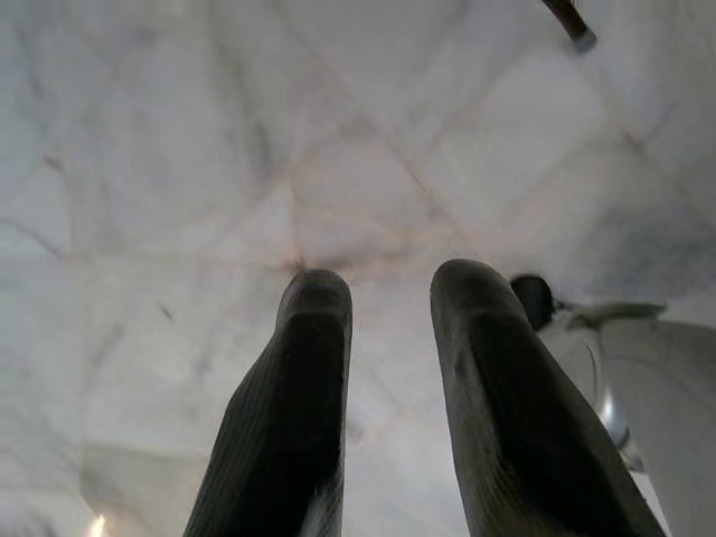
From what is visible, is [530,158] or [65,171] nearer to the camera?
[530,158]

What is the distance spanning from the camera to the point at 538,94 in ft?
2.016

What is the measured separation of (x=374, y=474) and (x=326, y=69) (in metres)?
0.597

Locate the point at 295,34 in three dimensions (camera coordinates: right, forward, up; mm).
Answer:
(-99, 667, 347)

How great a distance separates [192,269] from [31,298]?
1.168ft

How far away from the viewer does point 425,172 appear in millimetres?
634

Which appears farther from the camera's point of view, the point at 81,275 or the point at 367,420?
the point at 81,275

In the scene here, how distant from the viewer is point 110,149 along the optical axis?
0.787 meters

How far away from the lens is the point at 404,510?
2.134 ft

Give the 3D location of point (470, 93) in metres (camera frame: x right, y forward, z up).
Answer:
(0.151, 0.626, 0.242)

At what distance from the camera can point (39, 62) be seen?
0.832 m

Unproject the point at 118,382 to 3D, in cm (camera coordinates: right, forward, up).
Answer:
(-41.6, 75.8, -19.7)

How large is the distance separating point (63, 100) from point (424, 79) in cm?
66.8

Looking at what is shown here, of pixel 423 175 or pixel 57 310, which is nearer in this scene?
pixel 423 175

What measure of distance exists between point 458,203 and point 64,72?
76.3cm

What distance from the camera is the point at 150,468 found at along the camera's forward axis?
75.8 centimetres

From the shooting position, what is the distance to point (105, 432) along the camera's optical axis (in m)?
0.776

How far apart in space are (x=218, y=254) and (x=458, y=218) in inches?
14.29

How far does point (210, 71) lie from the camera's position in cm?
71.4

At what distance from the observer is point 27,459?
32.15 inches

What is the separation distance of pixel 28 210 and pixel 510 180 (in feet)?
2.765
